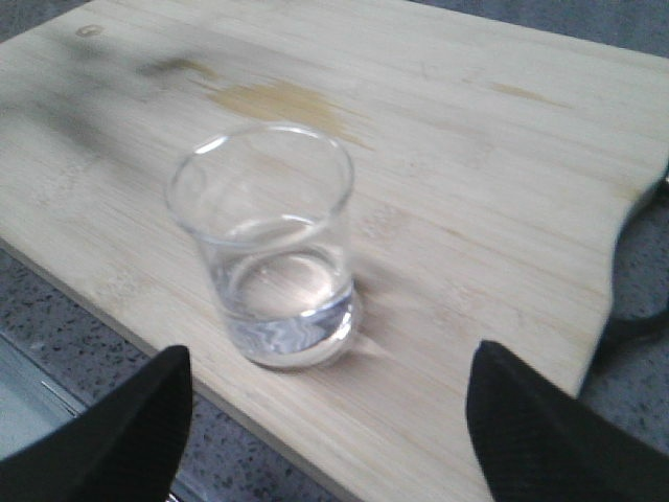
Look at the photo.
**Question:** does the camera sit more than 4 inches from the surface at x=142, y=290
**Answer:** Yes

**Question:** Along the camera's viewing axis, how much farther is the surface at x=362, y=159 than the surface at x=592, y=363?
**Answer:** 2.6 inches

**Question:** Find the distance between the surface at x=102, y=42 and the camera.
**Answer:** 12.7 inches

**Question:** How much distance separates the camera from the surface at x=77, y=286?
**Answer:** 7.5 inches

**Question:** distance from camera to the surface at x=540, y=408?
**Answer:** 3.4 inches

